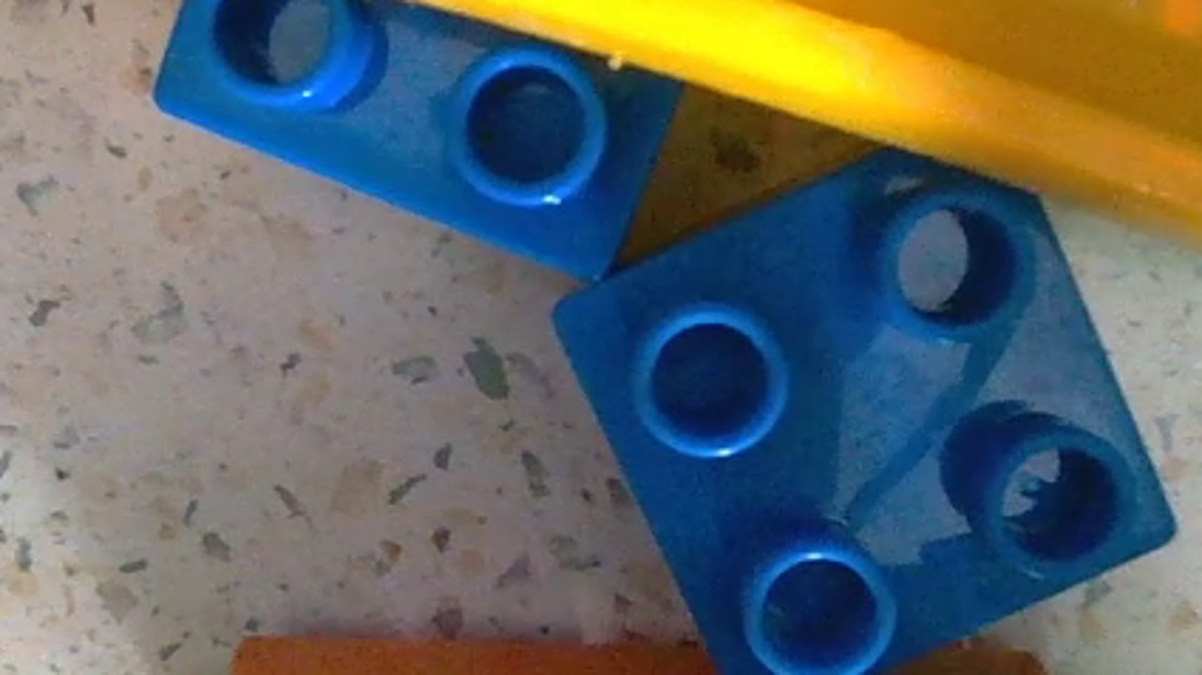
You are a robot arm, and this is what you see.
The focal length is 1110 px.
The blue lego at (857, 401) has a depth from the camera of 3 inches.
